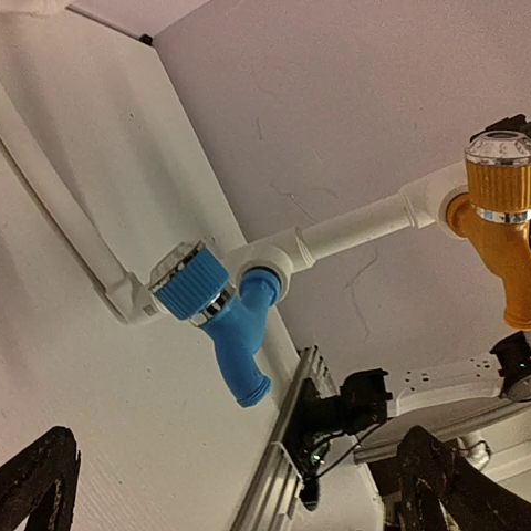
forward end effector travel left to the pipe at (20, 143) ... 238mm
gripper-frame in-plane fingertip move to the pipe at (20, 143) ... left 197mm, up 57mm
